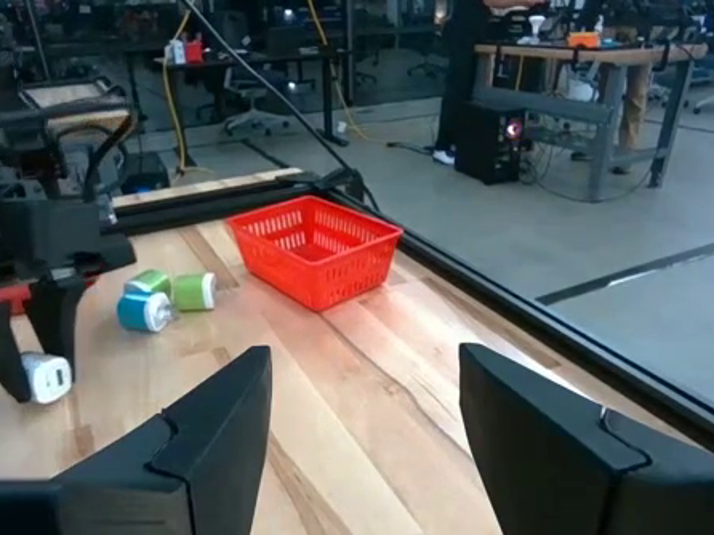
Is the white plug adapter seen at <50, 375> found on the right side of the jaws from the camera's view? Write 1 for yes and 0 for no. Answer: 0
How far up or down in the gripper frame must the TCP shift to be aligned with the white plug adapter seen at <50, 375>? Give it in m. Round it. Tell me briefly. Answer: It's 0.13 m down.
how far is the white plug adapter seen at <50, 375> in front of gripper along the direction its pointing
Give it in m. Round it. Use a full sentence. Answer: To be level with the white plug adapter seen at <50, 375>, the gripper must still advance 0.22 m.
